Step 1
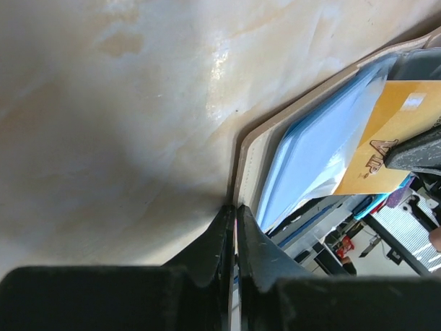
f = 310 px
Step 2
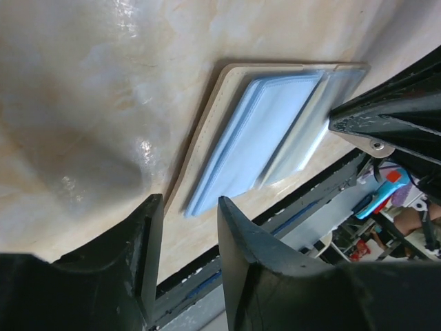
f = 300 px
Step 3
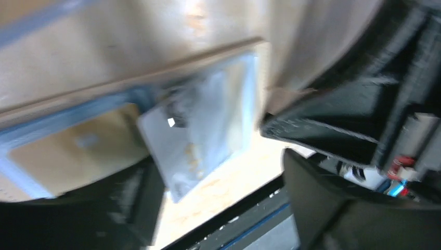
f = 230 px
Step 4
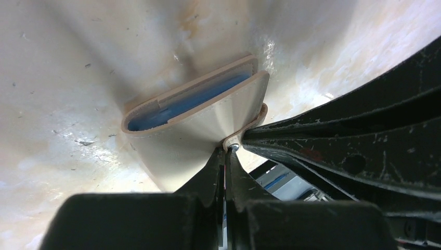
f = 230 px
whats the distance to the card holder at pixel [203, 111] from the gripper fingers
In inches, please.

2.0

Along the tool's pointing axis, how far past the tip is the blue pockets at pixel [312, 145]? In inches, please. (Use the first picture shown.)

0.2

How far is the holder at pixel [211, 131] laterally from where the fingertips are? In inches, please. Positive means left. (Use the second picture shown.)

-0.4

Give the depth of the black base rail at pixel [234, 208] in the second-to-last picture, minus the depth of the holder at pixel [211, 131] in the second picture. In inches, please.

5.1

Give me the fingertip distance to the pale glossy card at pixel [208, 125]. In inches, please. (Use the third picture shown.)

0.9

